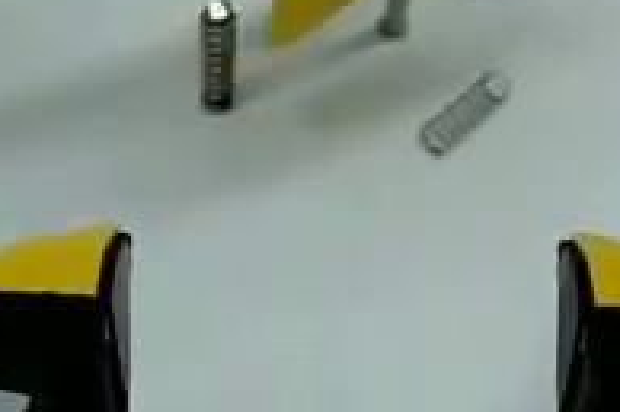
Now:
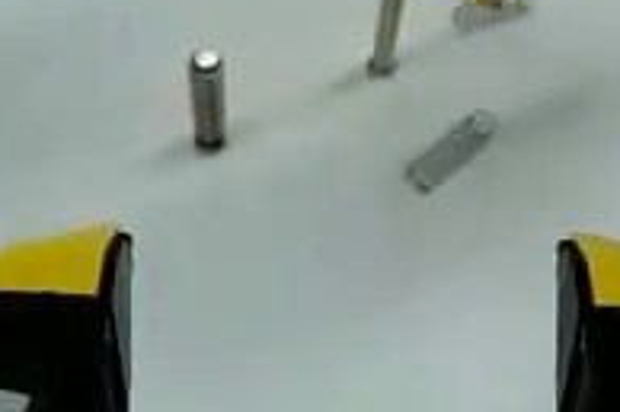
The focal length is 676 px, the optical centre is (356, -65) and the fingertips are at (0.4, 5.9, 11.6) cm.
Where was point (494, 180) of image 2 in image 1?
[506, 145]
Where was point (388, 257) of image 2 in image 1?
[395, 225]
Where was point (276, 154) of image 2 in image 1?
[285, 115]
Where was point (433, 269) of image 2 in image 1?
[444, 235]
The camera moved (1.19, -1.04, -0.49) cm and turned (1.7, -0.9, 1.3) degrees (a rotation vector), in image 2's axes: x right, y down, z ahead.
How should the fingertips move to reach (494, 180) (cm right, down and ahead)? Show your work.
Same point in image 1: (506, 145)
Lens distortion: significant, but it mostly cancels in the depth
Without the rotation = (506, 145) rotated by (-1.7, 0.9, -1.3) degrees = (524, 164)
Disparity in x = 524 - 494 = 30 px
Pixels from centre = 524 - 356 = 168 px
Depth = (focal length · move right - pixels from centre · move ahead) / disparity = (676 · 1.19 - 168 · (-0.49)) / 30 = (804.44 - (-82.32)) / 30 = 886.76 / 30 = 29.6 cm
Right of the camera ≈ 6.4 cm
Down from the camera ≈ 11.4 cm
Offset = (right, down, depth) - fingertips = (6.4, 11.4, 29.6) - (0.4, 5.9, 11.6) = (6.0, 5.5, 18.0) cm
Would the fingertips close on that exact spot? no
